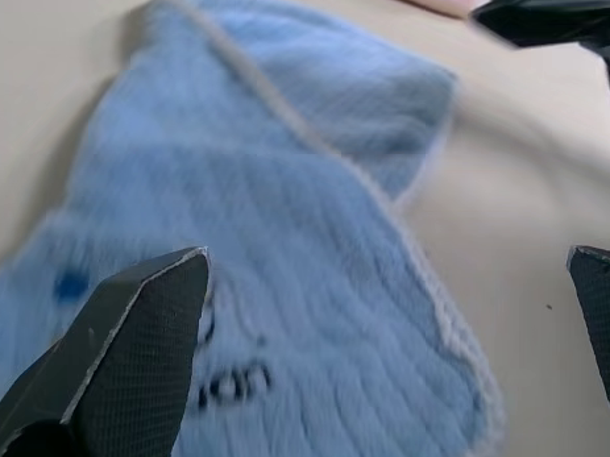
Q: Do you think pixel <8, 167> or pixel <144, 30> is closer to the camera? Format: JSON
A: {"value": "pixel <8, 167>"}
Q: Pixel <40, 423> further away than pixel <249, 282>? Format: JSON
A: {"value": false}
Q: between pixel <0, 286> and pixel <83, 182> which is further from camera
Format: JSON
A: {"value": "pixel <83, 182>"}
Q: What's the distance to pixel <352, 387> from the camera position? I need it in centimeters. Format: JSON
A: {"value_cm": 17.2}
